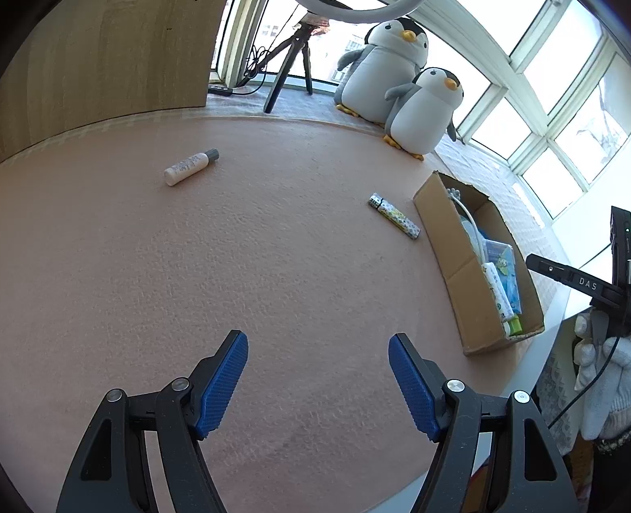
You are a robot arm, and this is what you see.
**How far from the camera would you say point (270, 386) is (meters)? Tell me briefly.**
Along the camera's viewing axis, point (270, 386) is 0.165 meters out.

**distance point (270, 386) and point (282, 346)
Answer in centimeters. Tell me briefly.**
The distance from point (270, 386) to point (282, 346) is 3.4 centimeters.

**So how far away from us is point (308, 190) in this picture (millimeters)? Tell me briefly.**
Along the camera's viewing axis, point (308, 190) is 295 millimeters out.

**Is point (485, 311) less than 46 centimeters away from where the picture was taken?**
yes

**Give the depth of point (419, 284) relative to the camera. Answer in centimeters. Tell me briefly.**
Seen from the camera, point (419, 284) lies at a depth of 27.3 centimeters.

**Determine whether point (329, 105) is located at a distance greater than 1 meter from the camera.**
no

